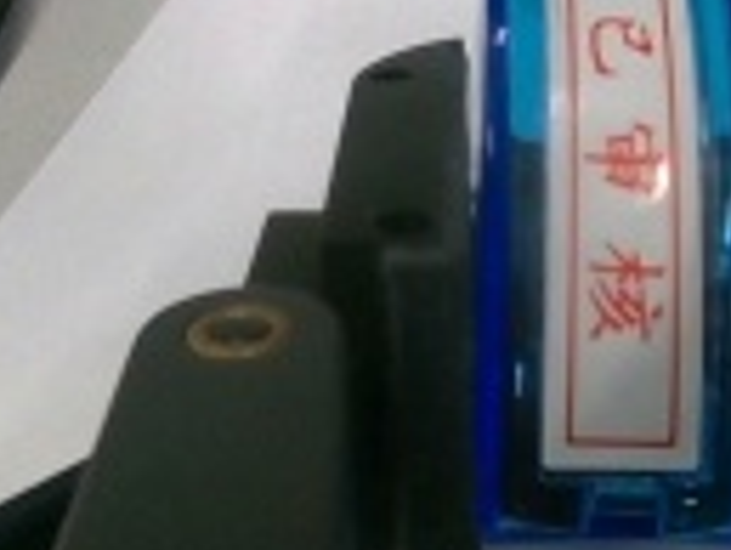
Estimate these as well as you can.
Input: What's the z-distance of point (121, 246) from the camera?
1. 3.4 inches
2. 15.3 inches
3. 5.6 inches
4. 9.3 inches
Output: 3. 5.6 inches
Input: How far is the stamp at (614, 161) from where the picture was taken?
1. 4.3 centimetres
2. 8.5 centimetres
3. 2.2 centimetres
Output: 2. 8.5 centimetres
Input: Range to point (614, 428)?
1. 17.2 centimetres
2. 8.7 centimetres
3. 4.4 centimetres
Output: 2. 8.7 centimetres
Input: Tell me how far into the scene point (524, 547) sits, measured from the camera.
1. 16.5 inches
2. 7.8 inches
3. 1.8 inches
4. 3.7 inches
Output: 4. 3.7 inches
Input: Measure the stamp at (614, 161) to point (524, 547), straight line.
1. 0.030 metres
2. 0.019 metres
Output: 1. 0.030 metres
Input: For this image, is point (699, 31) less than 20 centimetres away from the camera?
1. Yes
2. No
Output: 1. Yes
